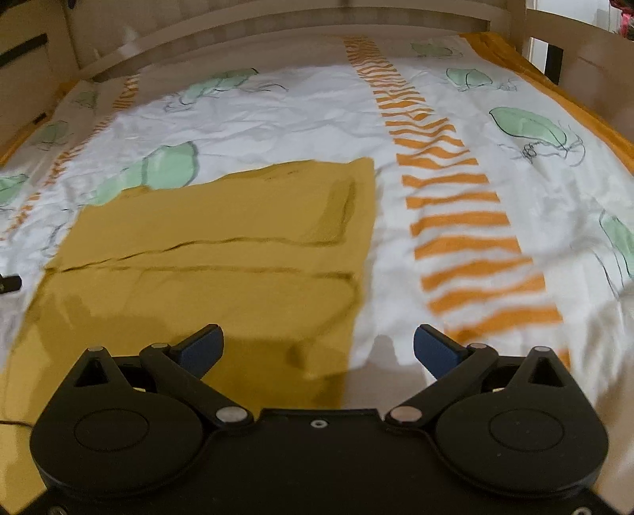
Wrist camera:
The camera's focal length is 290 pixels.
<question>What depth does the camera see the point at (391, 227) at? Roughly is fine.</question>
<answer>10 in</answer>
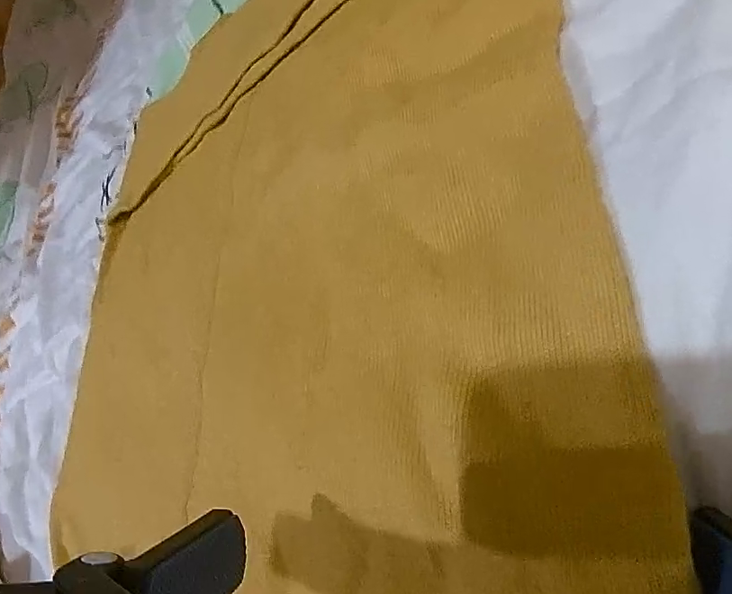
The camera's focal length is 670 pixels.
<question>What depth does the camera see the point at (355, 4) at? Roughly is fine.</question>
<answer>12 in</answer>
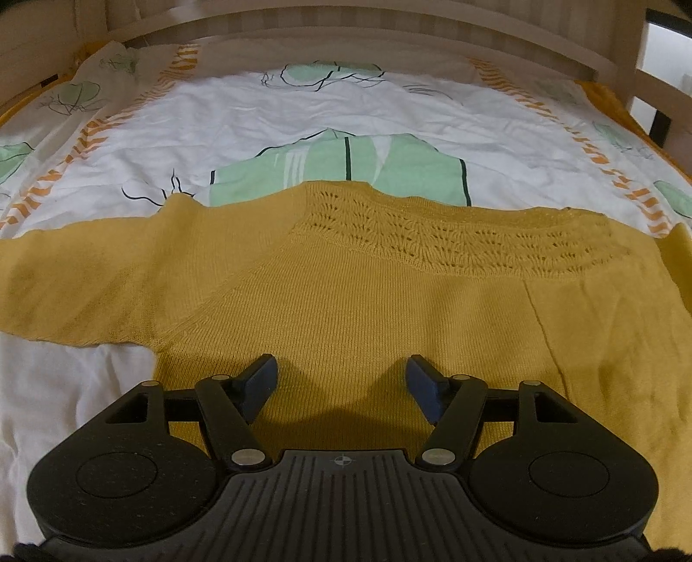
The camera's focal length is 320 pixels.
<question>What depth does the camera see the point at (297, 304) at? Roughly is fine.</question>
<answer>7 in</answer>
